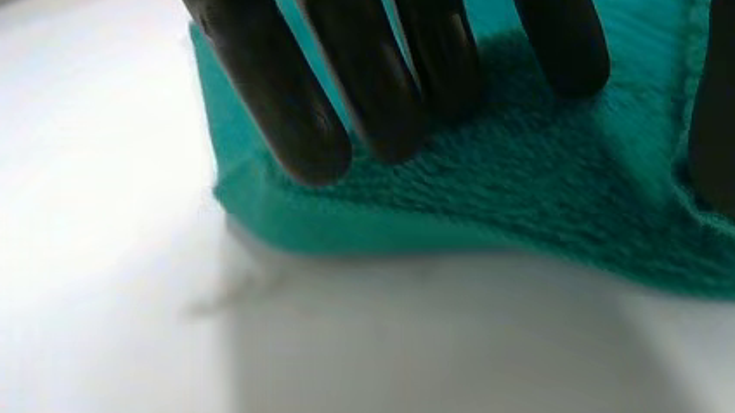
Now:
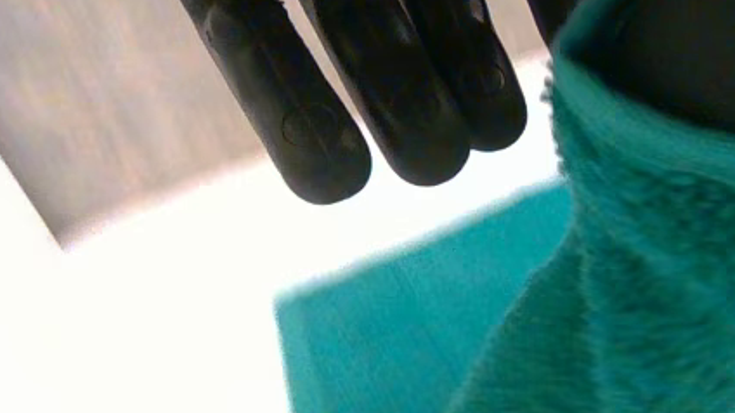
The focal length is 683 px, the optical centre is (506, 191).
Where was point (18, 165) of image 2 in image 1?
out of view
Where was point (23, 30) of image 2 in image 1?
out of view
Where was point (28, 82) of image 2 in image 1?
out of view
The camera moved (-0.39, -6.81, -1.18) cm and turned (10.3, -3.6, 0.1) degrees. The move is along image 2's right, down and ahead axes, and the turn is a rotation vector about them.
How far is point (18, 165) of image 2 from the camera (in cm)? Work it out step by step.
In image 1: out of view, so can't triangulate
Depth by eye ≈ 64.8 cm
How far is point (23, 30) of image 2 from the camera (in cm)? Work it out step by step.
In image 1: out of view, so can't triangulate
Depth by eye ≈ 61.2 cm
